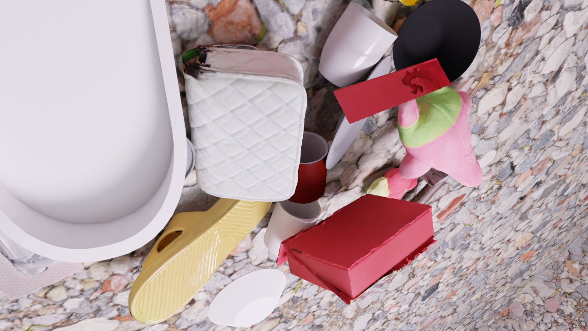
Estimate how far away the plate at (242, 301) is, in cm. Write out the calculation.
Edges: (208, 317), (286, 278)
True size ~ 17.7 cm
Size in pixels = sqrt((286 - 208)**2 + (317 - 278)**2) = 87 px
Focal length ~ 420 px
Depth = focal length * true size / size in pixels = 420 * 17.7 / 87 = 85.4 cm
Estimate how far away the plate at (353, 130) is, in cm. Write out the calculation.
Edges: (391, 59), (325, 166)
True size ~ 17.7 cm
Size in pixels = sqrt((391 - 325)**2 + (166 - 59)**2) = 126 px
Depth = focal length * true size / size in pixels = 420 * 17.7 / 126 = 59.0 cm
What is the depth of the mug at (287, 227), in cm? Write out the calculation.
Edges: (265, 245), (318, 201)
True size ~ 11.8 cm
Size in pixels = sqrt((318 - 265)**2 + (245 - 201)**2) = 69 px
Depth = focal length * true size / size in pixels = 420 * 11.8 / 69 = 71.8 cm
